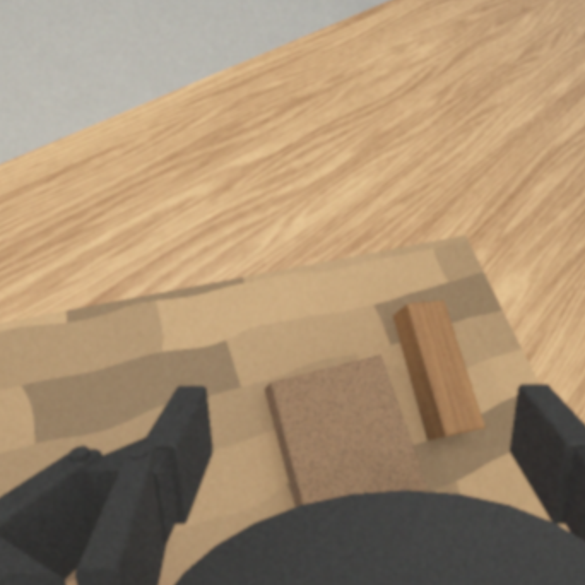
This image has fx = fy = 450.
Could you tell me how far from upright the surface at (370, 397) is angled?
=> 90 degrees
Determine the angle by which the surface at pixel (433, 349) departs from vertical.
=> 89 degrees
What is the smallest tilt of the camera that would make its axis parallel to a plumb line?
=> 28 degrees
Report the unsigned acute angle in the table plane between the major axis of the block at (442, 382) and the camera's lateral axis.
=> 79 degrees
